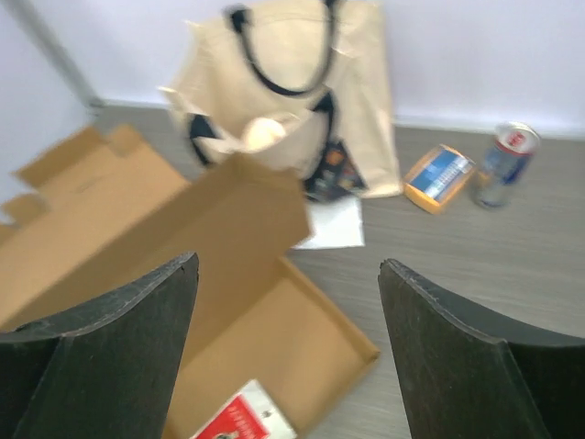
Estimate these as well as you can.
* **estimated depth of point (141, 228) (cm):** 29.1
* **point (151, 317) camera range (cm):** 10.1
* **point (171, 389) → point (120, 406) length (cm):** 3.8
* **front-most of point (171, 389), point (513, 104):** point (171, 389)
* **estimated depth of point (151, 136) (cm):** 78.9
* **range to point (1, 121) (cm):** 73.8
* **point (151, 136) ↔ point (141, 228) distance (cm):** 56.6
